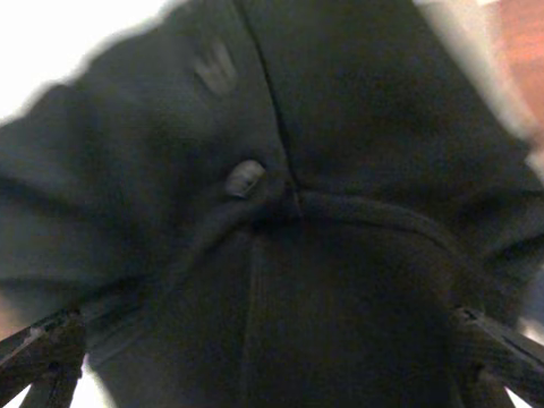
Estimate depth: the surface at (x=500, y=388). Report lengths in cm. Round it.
Approximately 8 centimetres
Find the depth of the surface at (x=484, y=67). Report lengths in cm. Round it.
Approximately 23 centimetres
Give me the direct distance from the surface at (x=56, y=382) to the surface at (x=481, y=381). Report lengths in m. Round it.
Approximately 0.10 metres
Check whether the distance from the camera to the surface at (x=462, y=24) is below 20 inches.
Yes
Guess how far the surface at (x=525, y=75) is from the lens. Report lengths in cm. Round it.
Approximately 25 centimetres
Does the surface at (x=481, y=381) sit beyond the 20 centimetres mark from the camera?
No
